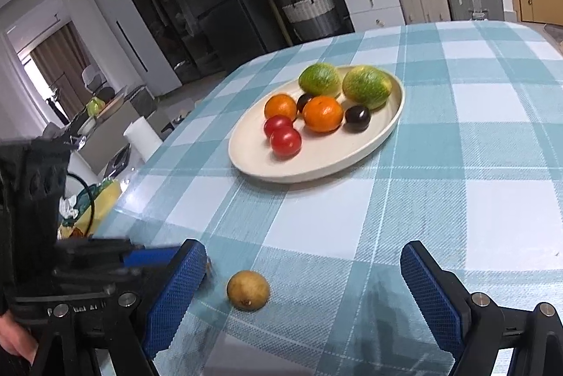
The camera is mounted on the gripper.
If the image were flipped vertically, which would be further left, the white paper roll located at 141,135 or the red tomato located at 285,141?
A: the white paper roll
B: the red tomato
A
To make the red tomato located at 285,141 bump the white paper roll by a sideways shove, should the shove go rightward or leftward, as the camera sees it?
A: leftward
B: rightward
A
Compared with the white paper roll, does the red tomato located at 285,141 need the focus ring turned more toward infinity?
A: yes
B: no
B
